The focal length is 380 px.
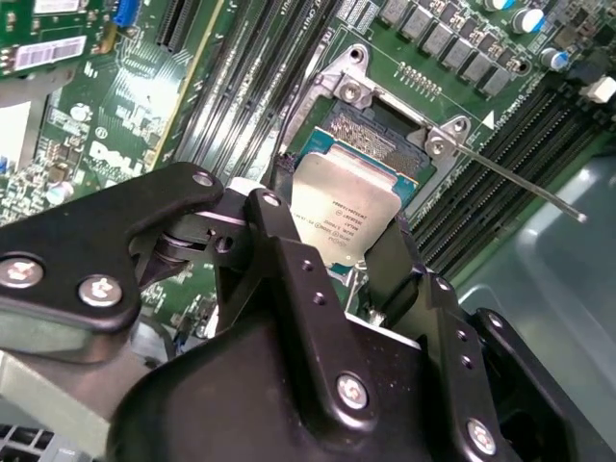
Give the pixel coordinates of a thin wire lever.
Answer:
(534,188)

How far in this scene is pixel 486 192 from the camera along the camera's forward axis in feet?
0.597

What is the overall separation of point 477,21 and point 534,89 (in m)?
0.039

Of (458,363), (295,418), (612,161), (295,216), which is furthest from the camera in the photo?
(612,161)

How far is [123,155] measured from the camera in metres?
0.180

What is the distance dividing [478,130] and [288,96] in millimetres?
86

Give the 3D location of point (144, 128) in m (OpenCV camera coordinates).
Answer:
(-0.074, -0.046, 0.173)

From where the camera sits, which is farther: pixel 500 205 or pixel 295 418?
pixel 500 205

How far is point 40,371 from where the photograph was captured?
0.056 m

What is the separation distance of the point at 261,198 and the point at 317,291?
0.132 feet

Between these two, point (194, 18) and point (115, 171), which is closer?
point (194, 18)

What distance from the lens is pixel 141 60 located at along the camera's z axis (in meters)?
0.158

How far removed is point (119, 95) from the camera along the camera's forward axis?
166 millimetres

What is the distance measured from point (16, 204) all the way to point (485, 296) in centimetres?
24.9

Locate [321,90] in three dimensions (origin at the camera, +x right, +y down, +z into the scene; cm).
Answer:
(0.6, -5.9, 16.2)

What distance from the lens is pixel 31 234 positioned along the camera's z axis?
0.211 ft

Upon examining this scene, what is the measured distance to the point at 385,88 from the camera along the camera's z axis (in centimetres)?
16.2

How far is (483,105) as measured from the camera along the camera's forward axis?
16.4 cm

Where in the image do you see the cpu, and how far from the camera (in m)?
[346,206], 0.146 m
